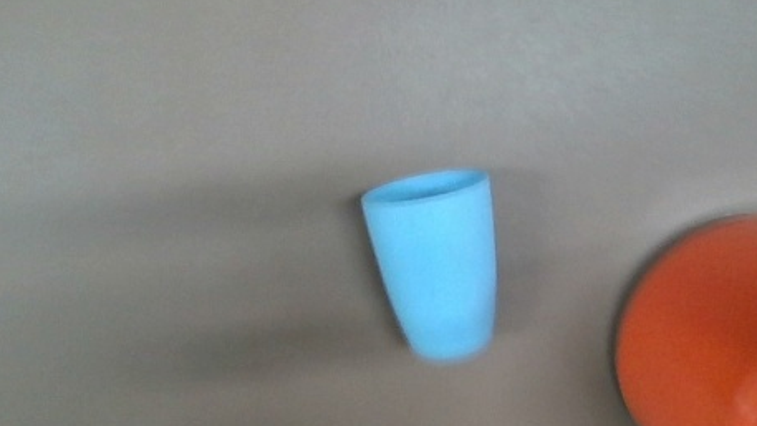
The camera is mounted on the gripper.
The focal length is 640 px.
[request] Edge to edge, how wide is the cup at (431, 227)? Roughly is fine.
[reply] 7 centimeters.
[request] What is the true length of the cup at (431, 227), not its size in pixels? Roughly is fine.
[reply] 12 centimeters.
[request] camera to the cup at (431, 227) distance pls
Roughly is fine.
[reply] 36 centimeters.
